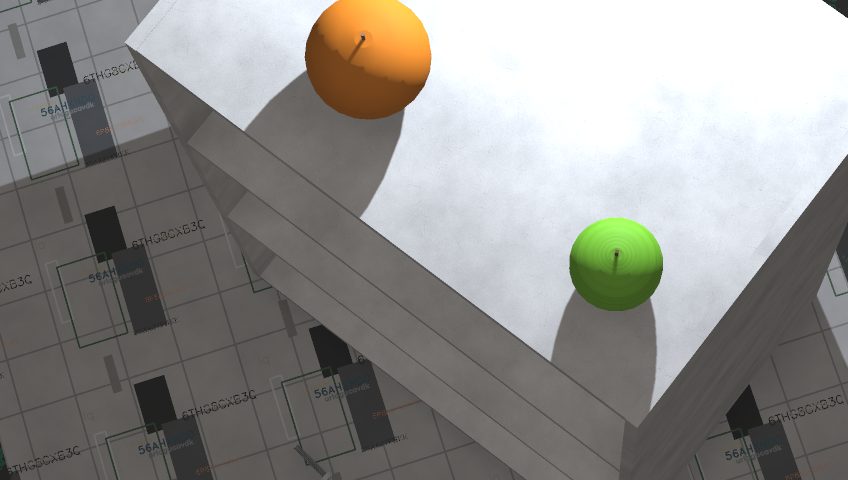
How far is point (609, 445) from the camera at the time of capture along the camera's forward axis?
1.96 meters

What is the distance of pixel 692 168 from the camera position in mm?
1755

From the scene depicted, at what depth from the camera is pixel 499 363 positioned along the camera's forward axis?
1.98 metres

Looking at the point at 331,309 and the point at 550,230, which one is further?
the point at 331,309

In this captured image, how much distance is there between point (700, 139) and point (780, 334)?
25.79 inches

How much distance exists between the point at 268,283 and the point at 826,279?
1.724 feet

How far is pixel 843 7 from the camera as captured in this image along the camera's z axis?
333.1cm

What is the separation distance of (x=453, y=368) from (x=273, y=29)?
51.1 centimetres

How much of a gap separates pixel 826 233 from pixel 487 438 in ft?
1.65

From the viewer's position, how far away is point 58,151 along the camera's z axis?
254.4cm

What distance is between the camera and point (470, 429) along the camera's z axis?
8.037ft

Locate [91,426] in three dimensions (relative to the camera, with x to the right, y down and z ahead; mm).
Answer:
(-313, 176, 2481)

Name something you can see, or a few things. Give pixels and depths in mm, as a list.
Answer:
- bolt (313, 463): 2453 mm

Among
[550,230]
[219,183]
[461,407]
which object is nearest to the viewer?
[550,230]

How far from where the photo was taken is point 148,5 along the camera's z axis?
257.3 cm

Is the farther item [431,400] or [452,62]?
[431,400]

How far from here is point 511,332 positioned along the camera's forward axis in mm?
1737

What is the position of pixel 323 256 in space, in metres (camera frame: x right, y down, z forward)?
(-0.086, 0.014, 2.249)
